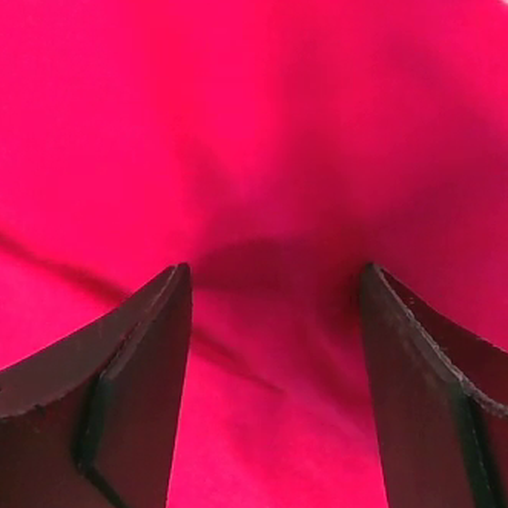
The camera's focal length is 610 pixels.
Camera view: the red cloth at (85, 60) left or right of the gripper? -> The red cloth at (85, 60)? left.
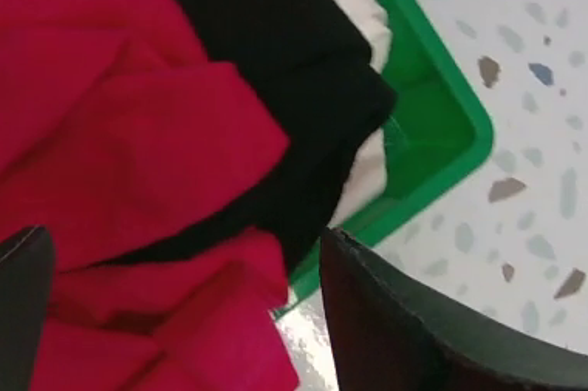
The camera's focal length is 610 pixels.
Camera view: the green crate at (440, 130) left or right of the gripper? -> The green crate at (440, 130)? right.
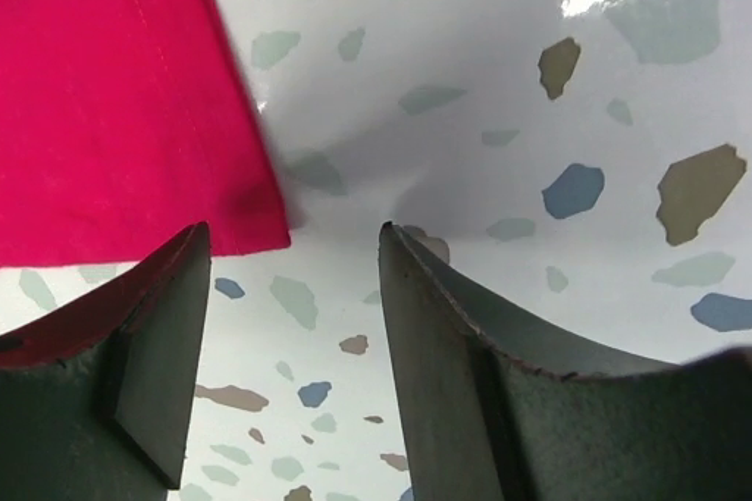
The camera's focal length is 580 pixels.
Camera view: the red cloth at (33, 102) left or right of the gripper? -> The red cloth at (33, 102)? left.
